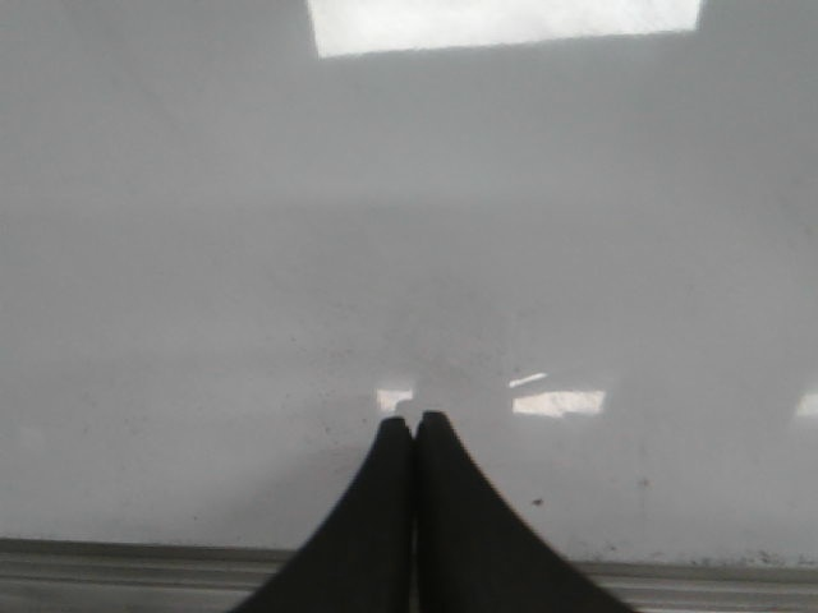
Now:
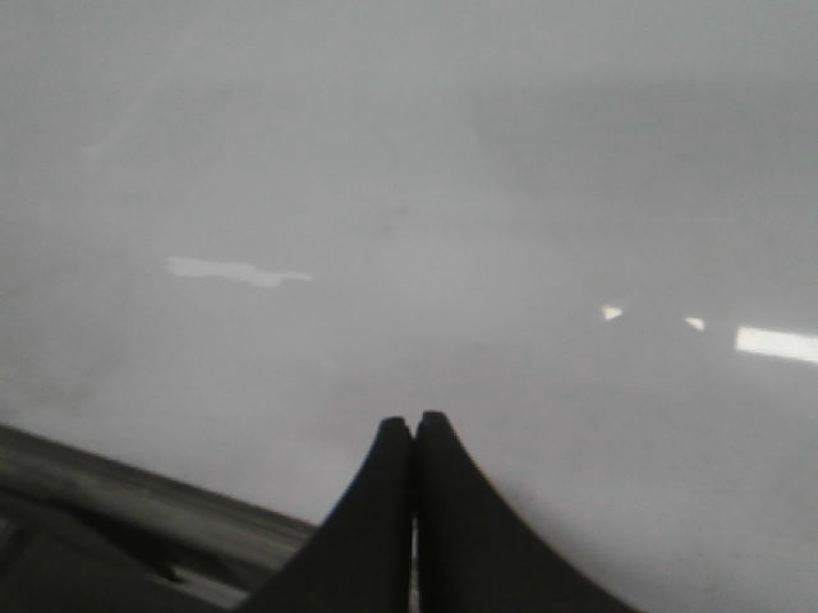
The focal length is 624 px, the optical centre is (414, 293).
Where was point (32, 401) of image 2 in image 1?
out of view
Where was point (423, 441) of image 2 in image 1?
on the gripper
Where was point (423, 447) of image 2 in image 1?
on the gripper
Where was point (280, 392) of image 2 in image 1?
out of view
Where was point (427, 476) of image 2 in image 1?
on the gripper
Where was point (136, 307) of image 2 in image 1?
out of view
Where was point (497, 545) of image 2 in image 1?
on the gripper
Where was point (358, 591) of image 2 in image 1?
on the gripper
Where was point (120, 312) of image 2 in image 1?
out of view
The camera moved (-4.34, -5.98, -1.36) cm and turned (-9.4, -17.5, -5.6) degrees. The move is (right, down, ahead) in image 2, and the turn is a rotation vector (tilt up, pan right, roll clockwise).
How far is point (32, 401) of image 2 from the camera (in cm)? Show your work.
Same point in image 1: out of view, so can't triangulate
Depth ≈ 23.5 cm
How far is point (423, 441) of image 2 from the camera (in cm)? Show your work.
Same point in image 1: it moves with the camera, so can't triangulate
Depth ≈ 10.1 cm
